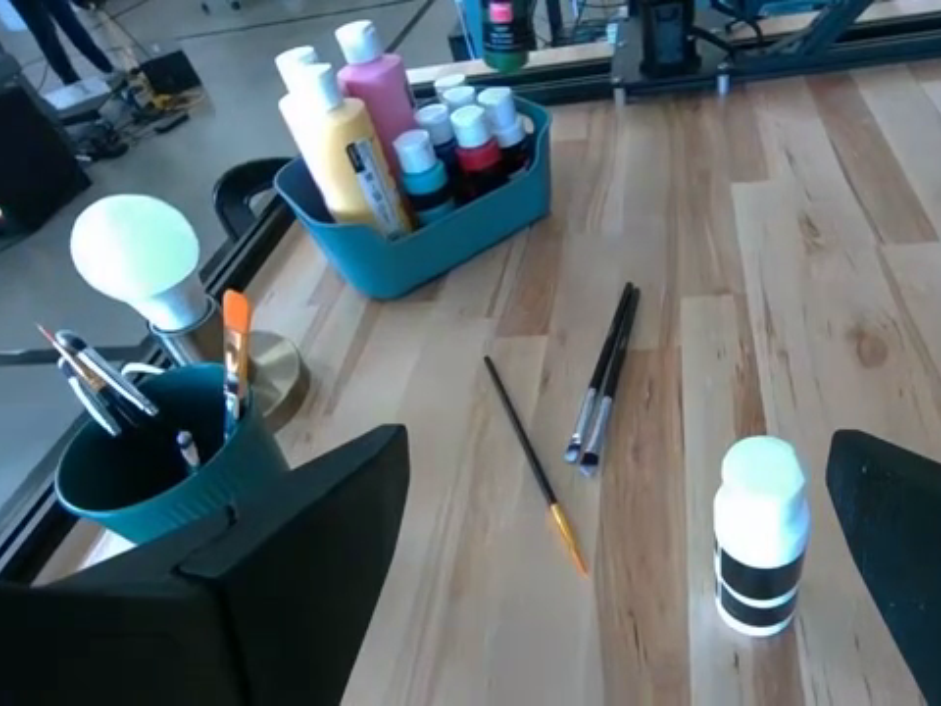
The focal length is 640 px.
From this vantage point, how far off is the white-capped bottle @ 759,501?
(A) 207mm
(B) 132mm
(A) 207mm
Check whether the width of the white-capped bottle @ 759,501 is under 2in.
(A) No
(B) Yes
(B) Yes
